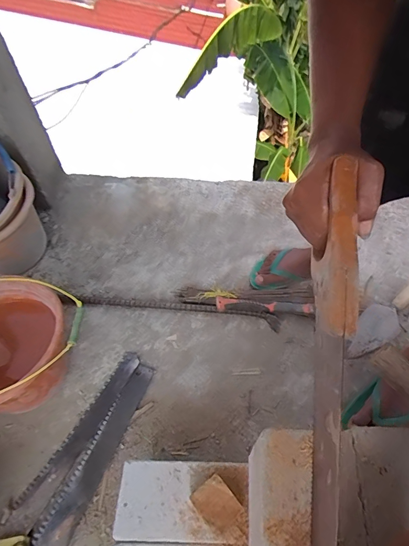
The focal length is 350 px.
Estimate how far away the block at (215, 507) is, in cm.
49.4
